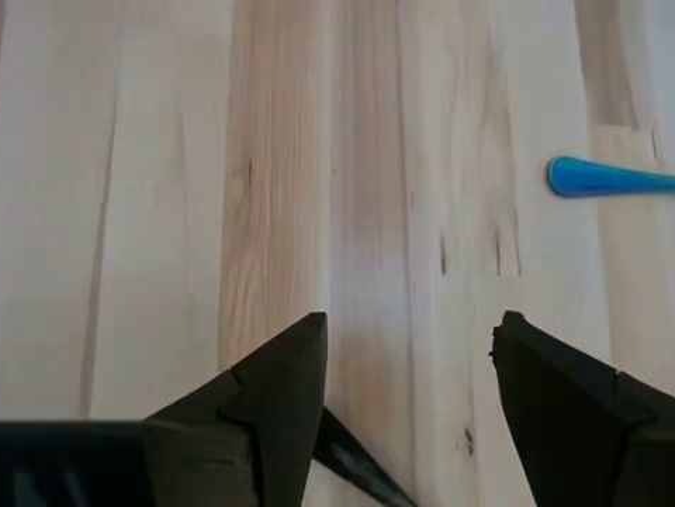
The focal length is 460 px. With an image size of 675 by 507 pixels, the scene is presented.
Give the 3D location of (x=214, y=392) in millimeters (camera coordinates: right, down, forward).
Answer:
(-18, 20, 68)

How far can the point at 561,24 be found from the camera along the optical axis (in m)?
0.230

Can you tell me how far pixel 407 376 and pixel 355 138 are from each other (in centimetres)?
10.4

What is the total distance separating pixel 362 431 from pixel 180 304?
86mm

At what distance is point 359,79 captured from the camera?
0.678 ft

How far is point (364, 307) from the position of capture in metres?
0.188

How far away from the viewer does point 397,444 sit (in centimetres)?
18.0

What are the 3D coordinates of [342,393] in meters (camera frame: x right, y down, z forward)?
(0.002, 0.056, 0.180)

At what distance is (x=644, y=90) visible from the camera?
23.1 cm

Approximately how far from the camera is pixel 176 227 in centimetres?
18.3

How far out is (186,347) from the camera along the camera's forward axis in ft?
0.576

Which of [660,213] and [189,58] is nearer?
[189,58]

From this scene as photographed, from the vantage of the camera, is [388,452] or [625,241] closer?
[388,452]

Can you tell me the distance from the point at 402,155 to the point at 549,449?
15.0 cm

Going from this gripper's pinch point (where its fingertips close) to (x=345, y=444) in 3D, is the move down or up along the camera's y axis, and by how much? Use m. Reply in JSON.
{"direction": "down", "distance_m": 0.055}

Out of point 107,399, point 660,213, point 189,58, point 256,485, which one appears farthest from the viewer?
point 660,213

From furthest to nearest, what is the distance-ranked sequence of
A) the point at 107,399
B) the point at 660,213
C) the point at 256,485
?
the point at 660,213 > the point at 107,399 > the point at 256,485

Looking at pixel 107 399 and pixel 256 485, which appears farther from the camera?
pixel 107 399

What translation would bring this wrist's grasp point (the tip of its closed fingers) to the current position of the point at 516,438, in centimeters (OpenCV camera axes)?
(1.8, 1.8, -2.0)

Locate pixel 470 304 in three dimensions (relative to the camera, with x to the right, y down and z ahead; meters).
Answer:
(0.058, 0.022, 0.195)

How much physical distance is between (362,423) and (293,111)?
133 mm

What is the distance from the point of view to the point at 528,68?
0.727ft

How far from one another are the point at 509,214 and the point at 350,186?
75 millimetres

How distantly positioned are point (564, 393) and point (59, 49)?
216 millimetres

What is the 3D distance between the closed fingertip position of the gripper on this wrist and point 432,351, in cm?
8.7

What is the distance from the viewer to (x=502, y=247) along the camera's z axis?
20.2 centimetres

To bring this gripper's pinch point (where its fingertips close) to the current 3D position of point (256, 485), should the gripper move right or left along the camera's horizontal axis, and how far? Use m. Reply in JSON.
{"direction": "left", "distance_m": 0.028}
